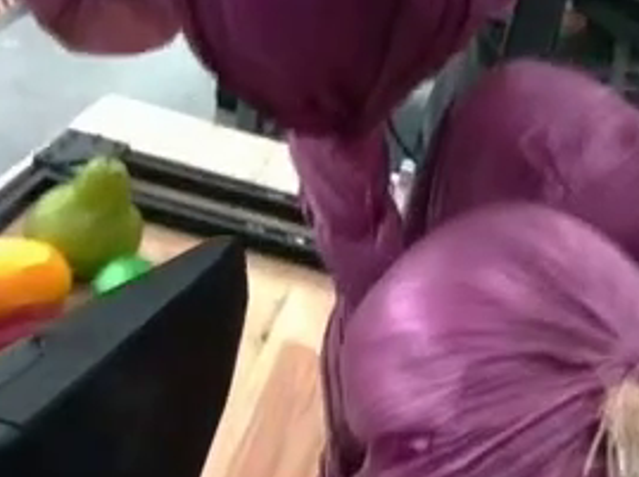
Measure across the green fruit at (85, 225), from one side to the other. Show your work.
Physical size ≈ 6.5 cm
Edge pixels: (55, 247), (132, 192)
Size in the image = √((132 − 55)² + (247 − 192)²) = 95 px
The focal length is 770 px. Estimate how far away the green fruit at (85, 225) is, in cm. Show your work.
Depth = focal length × physical size / size in the image = 770 × 6.5 / 95 = 52.7 cm
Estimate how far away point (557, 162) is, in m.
0.121
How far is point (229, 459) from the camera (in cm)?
48.3
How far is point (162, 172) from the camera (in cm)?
69.7
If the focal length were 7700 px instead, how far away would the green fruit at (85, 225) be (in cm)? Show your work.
Depth = focal length × physical size / size in the image = 7700 × 6.5 / 95 = 526.8 cm
